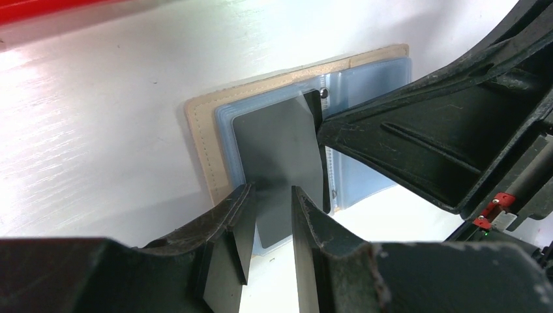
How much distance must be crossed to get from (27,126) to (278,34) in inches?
4.43

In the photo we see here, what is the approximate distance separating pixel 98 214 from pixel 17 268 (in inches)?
4.12

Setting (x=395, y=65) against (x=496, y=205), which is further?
(x=395, y=65)

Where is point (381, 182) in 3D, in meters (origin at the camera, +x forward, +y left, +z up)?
(0.215, -0.077, -0.018)

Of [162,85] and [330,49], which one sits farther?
[330,49]

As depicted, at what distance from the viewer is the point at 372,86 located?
184 millimetres

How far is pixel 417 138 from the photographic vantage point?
13.3 cm

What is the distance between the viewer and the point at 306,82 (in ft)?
0.517

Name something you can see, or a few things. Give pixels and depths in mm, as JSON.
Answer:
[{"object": "dark credit card", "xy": [277, 153], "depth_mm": 156}]

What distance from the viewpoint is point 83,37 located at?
0.102 metres

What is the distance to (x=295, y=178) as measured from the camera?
16.7 cm

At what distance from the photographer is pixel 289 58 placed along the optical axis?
15.1 centimetres

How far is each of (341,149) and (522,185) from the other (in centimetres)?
8.0

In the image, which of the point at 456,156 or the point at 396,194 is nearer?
the point at 456,156

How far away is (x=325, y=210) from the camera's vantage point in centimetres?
19.2

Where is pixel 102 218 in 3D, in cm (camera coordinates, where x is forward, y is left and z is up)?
(12.3, 7.8, -2.6)

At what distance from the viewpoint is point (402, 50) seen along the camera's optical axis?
197 millimetres

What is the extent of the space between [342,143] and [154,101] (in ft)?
0.313
